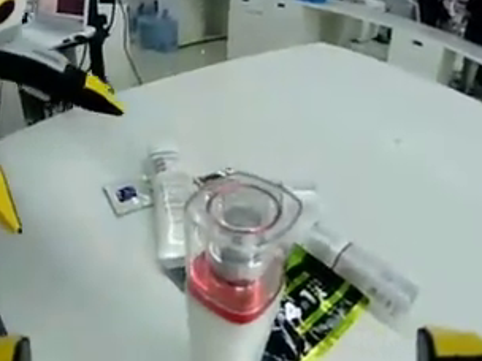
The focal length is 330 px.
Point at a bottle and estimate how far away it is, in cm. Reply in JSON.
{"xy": [241, 217], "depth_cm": 12.1}
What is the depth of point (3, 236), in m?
0.31
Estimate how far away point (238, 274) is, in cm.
12.9
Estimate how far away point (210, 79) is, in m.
0.70
